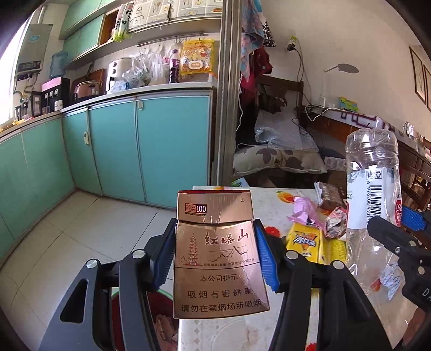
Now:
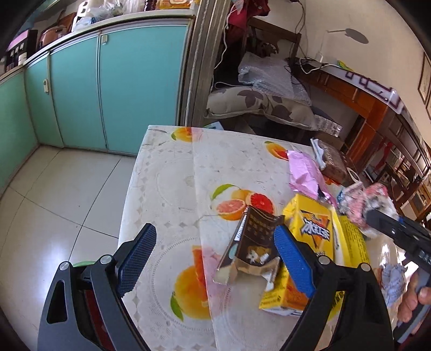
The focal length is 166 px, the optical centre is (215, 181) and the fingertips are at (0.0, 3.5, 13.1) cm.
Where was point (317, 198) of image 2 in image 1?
[306, 223]
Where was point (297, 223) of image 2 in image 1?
[291, 238]
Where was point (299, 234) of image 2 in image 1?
[291, 243]
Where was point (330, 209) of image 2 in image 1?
[318, 229]
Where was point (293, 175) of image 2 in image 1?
[294, 212]
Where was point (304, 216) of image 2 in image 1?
[296, 234]
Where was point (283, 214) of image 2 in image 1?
[285, 235]
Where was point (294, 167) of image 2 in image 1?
[296, 207]
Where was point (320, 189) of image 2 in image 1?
[309, 218]
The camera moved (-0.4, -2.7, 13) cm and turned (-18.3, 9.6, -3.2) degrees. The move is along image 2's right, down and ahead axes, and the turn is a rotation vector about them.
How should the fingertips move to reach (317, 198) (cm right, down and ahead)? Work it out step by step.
In image 1: (306, 223)
Lens distortion: noticeable, but triangulation still works here
Without the rotation = (306, 223) rotated by (18.3, -9.6, 3.2) degrees = (270, 172)
Shift in x = 270 - 317 = -47 px
Pixels from centre = 270 - 215 = 55 px
Depth = (focal length × move right - pixels from centre × move ahead) / shift = (166 × (-0.4) - 55 × 13) / (-47) = (-66.4 - 715) / (-47) = -781.4 / (-47) = 16.6 cm
Right of the camera ≈ 11.9 cm
Down from the camera ≈ 1.9 cm
Offset = (right, down, depth) - fingertips = (11.9, 1.9, 16.6) - (0.0, 3.5, 13.1) = (11.9, -1.6, 3.5) cm
Is that point where the fingertips would close? no
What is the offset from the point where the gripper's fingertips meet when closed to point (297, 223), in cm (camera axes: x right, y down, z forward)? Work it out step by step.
In image 1: (291, 238)
Lens distortion: too large to triangulate
Depth by eye ≈ 14.5 cm
Right of the camera ≈ 8.0 cm
Down from the camera ≈ 4.1 cm
Offset = (right, down, depth) - fingertips = (8.0, 4.1, 14.5) - (0.0, 3.5, 13.1) = (8.0, 0.6, 1.4) cm
Is that point where the fingertips would close? no
